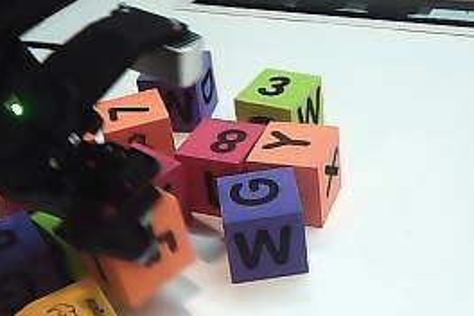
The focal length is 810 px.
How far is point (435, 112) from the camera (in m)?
0.65
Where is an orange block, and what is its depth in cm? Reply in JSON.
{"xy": [126, 279], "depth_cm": 45.6}
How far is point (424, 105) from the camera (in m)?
0.66
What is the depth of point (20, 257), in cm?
51.0
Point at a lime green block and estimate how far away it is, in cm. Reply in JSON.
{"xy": [286, 97], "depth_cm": 60.6}
